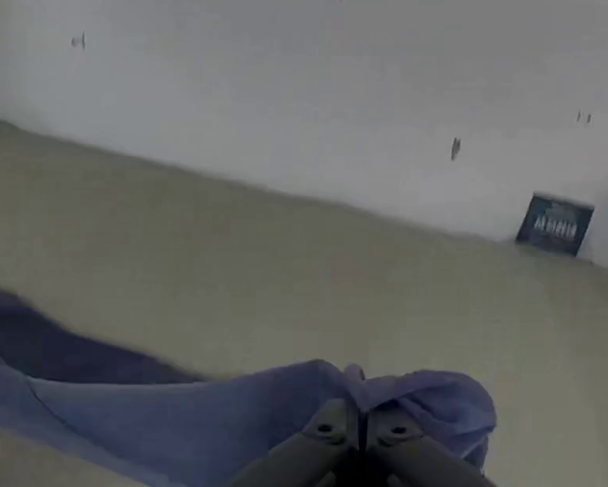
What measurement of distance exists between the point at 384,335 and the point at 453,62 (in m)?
0.57

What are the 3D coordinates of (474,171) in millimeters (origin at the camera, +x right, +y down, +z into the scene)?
(384, -161, 949)

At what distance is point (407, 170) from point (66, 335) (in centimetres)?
76.3

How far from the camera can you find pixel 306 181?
105.2 centimetres

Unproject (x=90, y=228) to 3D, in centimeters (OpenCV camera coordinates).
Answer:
(-41.7, -2.3, 81.4)

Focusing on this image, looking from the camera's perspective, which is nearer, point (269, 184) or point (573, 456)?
point (573, 456)

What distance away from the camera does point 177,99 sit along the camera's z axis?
3.327 ft

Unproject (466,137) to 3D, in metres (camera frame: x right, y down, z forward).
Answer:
(0.353, -0.232, 0.910)

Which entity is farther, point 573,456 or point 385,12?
point 385,12

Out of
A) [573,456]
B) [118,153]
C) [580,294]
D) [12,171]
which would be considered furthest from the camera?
[118,153]

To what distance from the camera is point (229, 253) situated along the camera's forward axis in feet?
2.70

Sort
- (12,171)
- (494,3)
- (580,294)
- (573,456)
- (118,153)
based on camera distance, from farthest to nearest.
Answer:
(118,153)
(12,171)
(580,294)
(494,3)
(573,456)

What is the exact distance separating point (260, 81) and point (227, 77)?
78 millimetres

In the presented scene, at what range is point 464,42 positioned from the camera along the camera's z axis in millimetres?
803

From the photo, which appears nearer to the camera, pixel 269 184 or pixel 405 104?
pixel 405 104

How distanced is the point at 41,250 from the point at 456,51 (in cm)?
89.1

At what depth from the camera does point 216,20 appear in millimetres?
893

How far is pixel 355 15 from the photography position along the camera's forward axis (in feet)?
2.71

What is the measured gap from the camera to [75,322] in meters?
0.61

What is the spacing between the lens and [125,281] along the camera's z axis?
707mm

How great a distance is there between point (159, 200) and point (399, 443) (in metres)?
0.93

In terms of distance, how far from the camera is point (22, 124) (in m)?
1.16

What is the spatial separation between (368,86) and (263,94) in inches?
9.35
